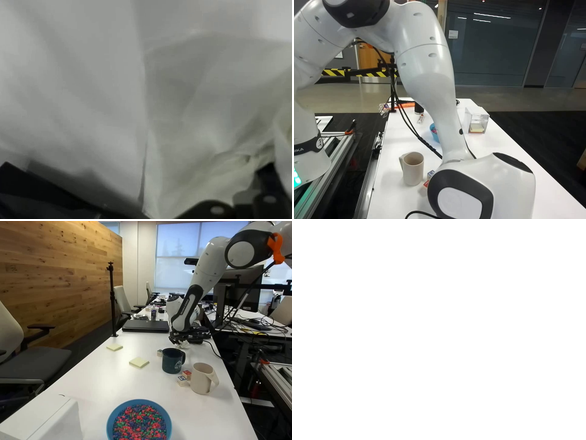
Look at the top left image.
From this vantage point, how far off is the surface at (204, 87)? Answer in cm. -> ~16.3 centimeters.
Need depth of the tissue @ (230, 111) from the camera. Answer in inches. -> ~6.4 inches.
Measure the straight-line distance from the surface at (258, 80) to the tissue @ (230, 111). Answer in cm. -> ~1.9 centimeters.
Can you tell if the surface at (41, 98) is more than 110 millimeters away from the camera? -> Yep.
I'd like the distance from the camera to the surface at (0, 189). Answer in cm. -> ~21.6 centimeters.
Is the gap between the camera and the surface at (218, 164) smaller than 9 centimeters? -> Nope.
